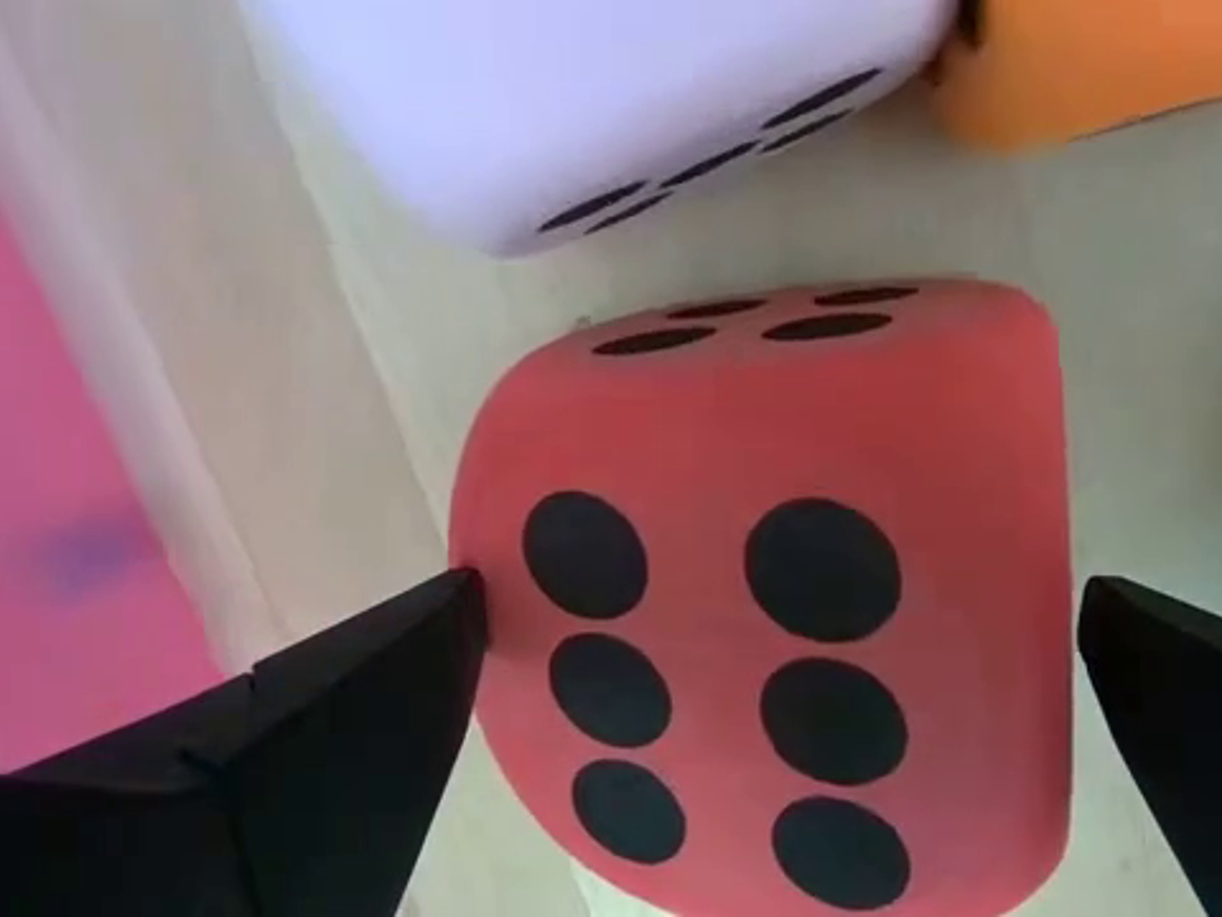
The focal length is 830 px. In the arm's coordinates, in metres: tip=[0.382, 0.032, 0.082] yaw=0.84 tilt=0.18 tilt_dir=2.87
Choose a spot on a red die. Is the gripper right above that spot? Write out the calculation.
Red die: at (767, 689)
Where the gripper would land: (776, 611)
Error right in the picture ≈ -0.001 m
Error up in the picture ≈ -0.006 m
Picture right, in the arm's axes = (cos(yaw), sin(yaw)) = (cos(0.84), sin(0.84)) = (0.667, 0.745)
Picture up, in the arm's axes = (-sin(yaw), cos(yaw)) = (-0.745, 0.667)
Move = error right * picture right + error up * picture up = -0.001 * (0.667, 0.745) + (-0.006) * (-0.745, 0.667) = (0.004, -0.005) m
Target = tip + move = (0.382, 0.032) + (0.004, -0.005) = (0.386, 0.027) m
Distance to move = sqrt(0.004^2 + (-0.005)^2) = 0.006 m
Lined up (within 0.02 m)? 0.006 < 0.02, so yes
